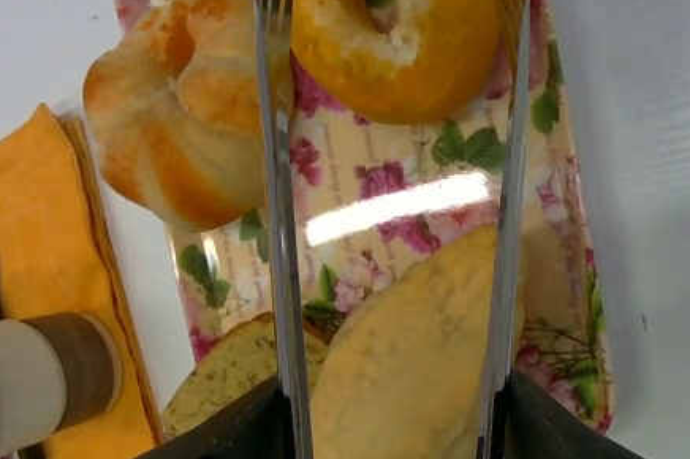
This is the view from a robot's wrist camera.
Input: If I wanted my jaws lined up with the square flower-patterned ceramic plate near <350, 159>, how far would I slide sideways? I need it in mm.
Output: Maybe 25 mm left.
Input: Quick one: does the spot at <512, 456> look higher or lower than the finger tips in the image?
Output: The spot at <512, 456> is lower in the image.
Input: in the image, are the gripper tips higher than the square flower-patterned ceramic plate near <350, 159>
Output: No.
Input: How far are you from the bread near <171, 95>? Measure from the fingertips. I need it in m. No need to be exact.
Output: 0.19 m away.
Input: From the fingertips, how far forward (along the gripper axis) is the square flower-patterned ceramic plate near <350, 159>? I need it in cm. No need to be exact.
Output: The square flower-patterned ceramic plate near <350, 159>: 15 cm.
